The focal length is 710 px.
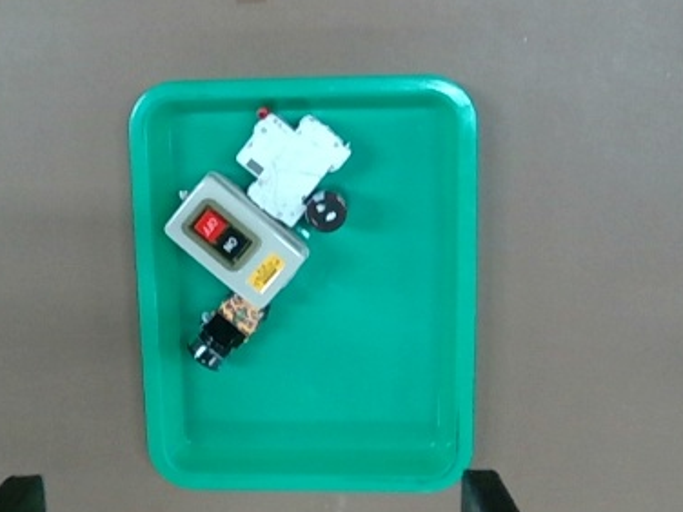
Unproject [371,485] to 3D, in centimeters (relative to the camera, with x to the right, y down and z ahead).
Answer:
(2.4, 18.7, 58.6)

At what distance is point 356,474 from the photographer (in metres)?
0.588

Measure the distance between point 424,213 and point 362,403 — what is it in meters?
0.168

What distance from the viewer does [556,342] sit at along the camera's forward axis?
58.6 cm

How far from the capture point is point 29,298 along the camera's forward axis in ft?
1.920

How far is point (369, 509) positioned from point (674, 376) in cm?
27.6

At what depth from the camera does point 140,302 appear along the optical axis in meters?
0.553

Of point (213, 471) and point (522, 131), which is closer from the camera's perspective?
point (522, 131)

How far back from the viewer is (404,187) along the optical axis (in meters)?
0.558

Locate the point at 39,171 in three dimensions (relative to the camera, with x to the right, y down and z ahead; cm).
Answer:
(-24.9, -7.0, 56.2)

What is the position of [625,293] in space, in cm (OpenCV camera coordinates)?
(22.7, 2.9, 57.7)

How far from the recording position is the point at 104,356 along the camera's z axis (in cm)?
59.5

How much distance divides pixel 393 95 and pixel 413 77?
20 millimetres

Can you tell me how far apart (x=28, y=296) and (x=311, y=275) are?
0.242 m

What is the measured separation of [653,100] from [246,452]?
0.432 meters

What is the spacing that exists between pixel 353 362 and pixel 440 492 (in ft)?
0.454

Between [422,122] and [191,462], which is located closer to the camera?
[422,122]

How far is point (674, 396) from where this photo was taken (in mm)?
595

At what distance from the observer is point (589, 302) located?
579 millimetres

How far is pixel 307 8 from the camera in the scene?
53.4 centimetres

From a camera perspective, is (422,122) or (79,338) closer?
(422,122)
